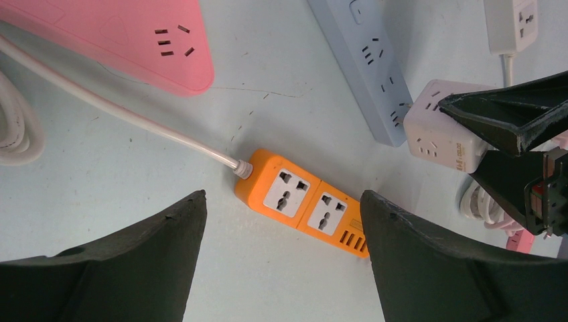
**Give the horizontal offset in the image from the fingertips to the white power strip near (444, 143). Answer in a sentence.**
The lateral offset of the white power strip near (444, 143) from the gripper fingertips is 131 millimetres right.

**how far do the fingers have to go forward to get to the white power strip near (444, 143)
Answer in a sentence.**
The fingertips would draw level with the white power strip near (444, 143) after a forward move of 80 millimetres.

**Q: how far are the fingertips from the light blue power strip near (349, 19)? Answer in a sentence.**
The separation between the fingertips and the light blue power strip near (349, 19) measures 174 millimetres.

